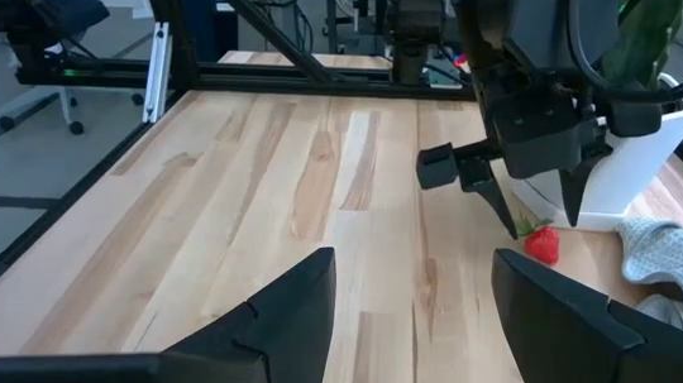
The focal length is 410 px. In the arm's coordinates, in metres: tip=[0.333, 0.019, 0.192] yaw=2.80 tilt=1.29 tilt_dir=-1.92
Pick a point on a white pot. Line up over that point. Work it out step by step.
White pot: pixel (629, 159)
Going straight down, the gripper lands: below the picture
Offset right in the picture ≈ 0.200 m
Offset up in the picture ≈ 0.224 m
Picture right, in the arm's axes = (cos(yaw), sin(yaw)) = (cos(2.80), sin(2.80)) = (-0.942, 0.335)
Picture up, in the arm's axes = (-sin(yaw), cos(yaw)) = (-0.335, -0.942)
Move = offset right × picture right + offset up × picture up = 0.200 × (-0.942, 0.335) + 0.224 × (-0.335, -0.942) = (-0.263, -0.144) m
New position = tip + move = (0.333, 0.019) + (-0.263, -0.144) = (0.070, -0.125) m
Length of the move = √((-0.263)² + (-0.144)²) = 0.300 m
Lined up before moving (within 0.02 m)? 0.300 ≥ 0.02, so no
